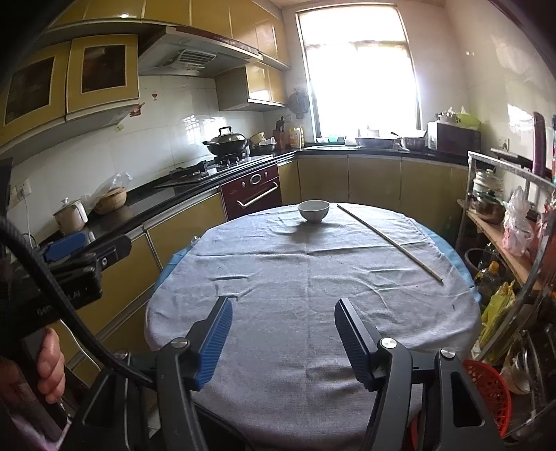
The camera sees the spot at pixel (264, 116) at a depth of 211 cm.
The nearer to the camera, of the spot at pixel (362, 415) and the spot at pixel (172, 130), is the spot at pixel (362, 415).
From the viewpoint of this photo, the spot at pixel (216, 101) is 148 cm away.
